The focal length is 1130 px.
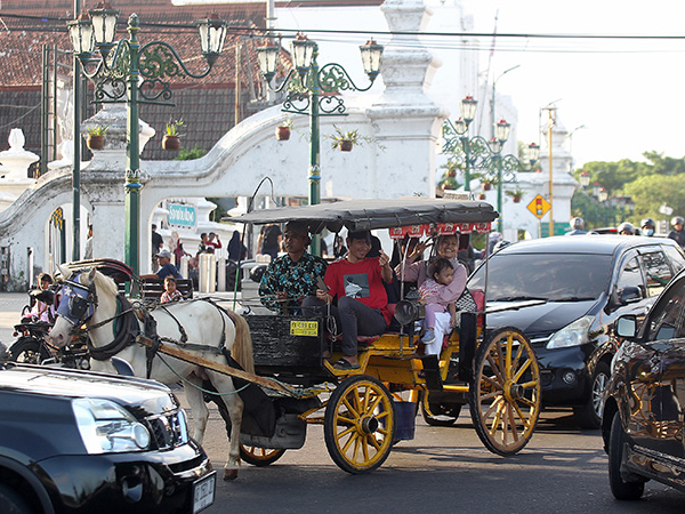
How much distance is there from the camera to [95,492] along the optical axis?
554 centimetres

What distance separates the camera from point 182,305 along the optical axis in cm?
956

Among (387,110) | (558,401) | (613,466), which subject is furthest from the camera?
(387,110)

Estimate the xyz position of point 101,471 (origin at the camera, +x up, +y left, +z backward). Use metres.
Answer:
(-1.06, 1.19, -5.58)

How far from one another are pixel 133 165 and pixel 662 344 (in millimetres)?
10863

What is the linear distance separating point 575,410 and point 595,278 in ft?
5.56

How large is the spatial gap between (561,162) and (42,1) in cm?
3054

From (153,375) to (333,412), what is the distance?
155cm

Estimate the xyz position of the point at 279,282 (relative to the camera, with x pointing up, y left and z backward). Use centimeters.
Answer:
(-23, 56, -999)

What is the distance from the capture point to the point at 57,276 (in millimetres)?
9093

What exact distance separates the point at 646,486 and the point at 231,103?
43.7 metres

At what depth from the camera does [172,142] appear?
2376 cm

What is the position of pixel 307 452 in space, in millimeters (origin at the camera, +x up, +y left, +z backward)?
(-1811, 322, -10436)

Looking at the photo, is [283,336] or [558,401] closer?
[283,336]

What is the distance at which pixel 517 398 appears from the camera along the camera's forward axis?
10553mm

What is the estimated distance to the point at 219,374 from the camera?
30.8 ft

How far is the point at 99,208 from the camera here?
75.3ft

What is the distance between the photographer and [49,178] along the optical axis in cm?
2560

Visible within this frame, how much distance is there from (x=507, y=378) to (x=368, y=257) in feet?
5.81

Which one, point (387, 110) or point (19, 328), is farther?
point (387, 110)

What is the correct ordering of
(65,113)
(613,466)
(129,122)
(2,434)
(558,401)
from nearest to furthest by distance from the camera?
(2,434), (613,466), (558,401), (129,122), (65,113)

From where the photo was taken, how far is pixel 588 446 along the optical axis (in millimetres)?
10667
